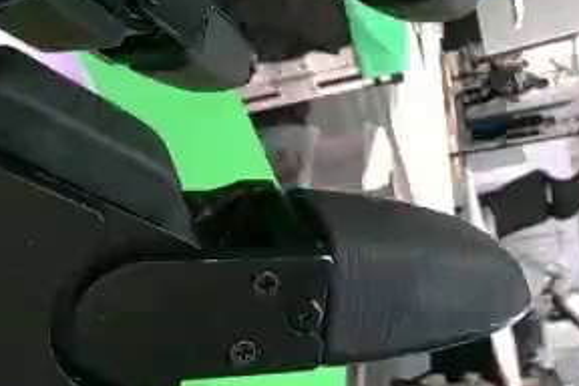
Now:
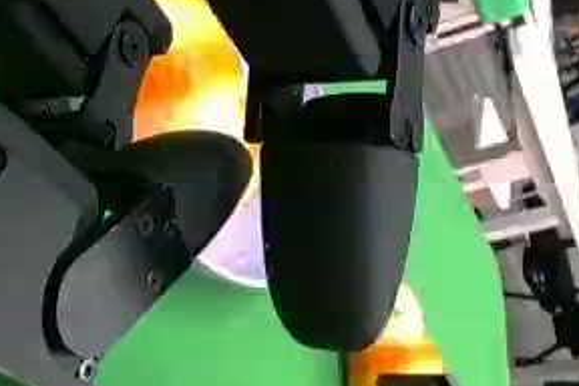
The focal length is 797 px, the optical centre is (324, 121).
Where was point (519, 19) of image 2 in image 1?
[399, 76]
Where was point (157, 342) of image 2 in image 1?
out of view
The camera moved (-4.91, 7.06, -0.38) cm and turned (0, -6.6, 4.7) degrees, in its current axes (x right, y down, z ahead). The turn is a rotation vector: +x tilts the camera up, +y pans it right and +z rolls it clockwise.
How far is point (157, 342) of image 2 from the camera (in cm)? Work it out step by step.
Match in image 1: out of view, so can't triangulate
Depth by eye: about 27.7 cm
